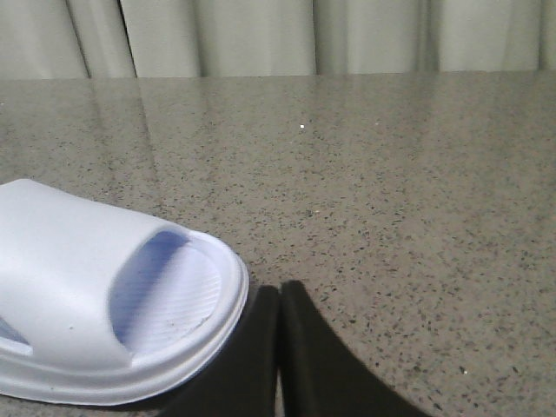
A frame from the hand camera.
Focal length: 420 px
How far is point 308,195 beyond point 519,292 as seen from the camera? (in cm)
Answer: 9.5
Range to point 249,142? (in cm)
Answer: 39.7
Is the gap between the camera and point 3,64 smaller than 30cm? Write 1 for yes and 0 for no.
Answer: 0
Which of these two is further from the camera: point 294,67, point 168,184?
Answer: point 294,67
